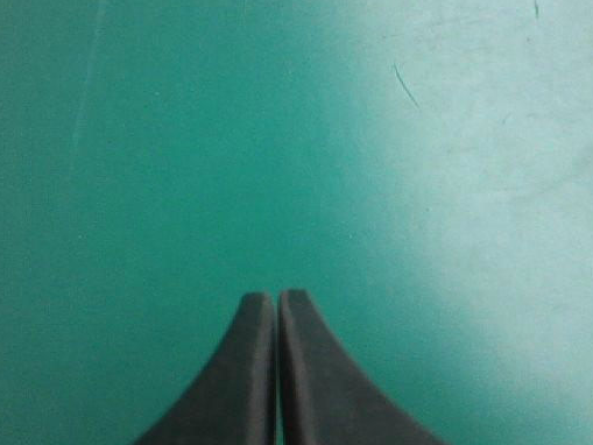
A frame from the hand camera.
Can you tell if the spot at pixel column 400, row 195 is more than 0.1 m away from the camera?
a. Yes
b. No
a
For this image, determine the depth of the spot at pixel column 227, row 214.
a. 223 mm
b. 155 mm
a
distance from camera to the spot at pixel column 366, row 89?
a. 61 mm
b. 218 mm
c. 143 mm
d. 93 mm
b
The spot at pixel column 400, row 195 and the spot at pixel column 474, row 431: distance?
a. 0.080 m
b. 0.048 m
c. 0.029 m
a
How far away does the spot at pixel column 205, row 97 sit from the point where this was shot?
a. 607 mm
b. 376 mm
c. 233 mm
c
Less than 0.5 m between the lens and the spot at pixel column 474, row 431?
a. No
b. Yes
b
